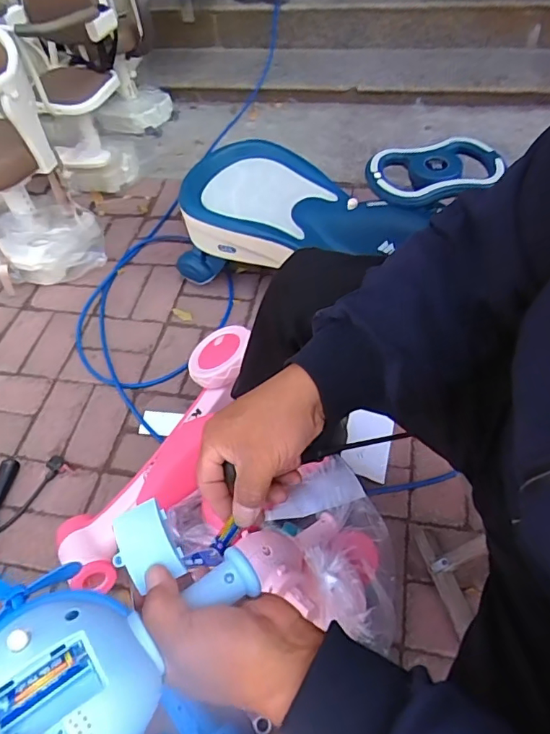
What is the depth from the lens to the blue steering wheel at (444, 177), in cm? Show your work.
Edges: (368, 185), (504, 161)
Physical span across the line of sight ≈ 24.9 cm
Apparent span = √((504 − 368)² + (185 − 161)²) = 138 px
Focal length ≈ 490 px
Distance = focal length × physical span / apparent span = 490 × 24.9 / 138 = 88.4 cm
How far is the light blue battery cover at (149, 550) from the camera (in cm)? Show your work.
Edges: (140, 503), (177, 578)
Physical span across the line of sight ≈ 6.2 cm
Apparent span = √((177 − 140)² + (578 − 503)²) = 84 px
Distance = focal length × physical span / apparent span = 490 × 6.2 / 84 = 36.2 cm
